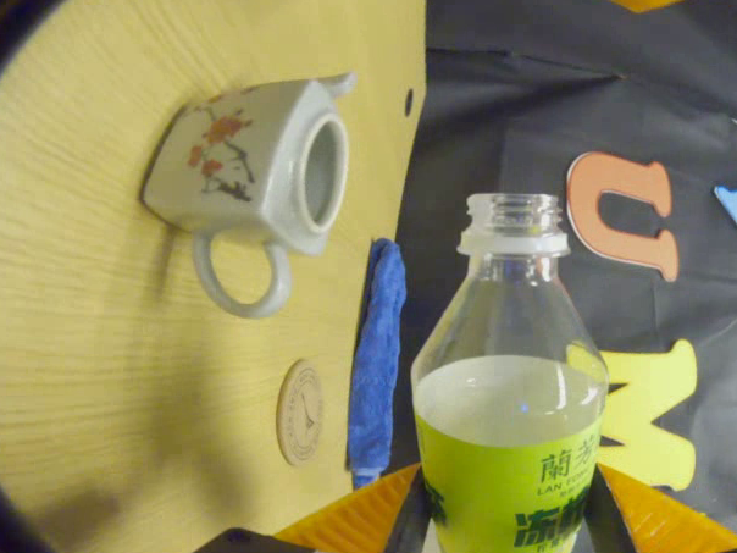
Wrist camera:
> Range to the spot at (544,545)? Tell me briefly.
Approximately 89 mm.
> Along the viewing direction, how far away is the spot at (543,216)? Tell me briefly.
Its depth is about 96 mm.
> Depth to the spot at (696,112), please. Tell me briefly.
Approximately 756 mm.
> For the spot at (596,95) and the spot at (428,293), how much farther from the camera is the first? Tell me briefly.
About 124 mm further away.
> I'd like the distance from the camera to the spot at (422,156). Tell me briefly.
Somewhere near 740 mm.
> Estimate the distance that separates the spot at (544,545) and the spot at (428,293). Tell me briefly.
They're about 571 mm apart.
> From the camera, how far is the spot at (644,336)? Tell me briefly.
Depth: 583 mm.
